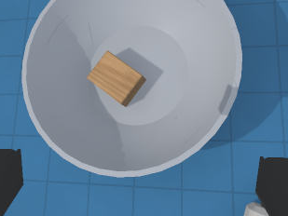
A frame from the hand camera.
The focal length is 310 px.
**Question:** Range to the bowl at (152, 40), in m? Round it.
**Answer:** 0.21 m

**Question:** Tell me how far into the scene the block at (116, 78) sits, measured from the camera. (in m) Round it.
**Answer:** 0.20 m

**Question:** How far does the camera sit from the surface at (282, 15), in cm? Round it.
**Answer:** 20 cm

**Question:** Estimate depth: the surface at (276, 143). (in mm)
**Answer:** 189 mm

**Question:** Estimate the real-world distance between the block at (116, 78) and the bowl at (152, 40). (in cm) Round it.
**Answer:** 4 cm

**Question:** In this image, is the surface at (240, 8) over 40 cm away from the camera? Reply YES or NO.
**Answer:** NO

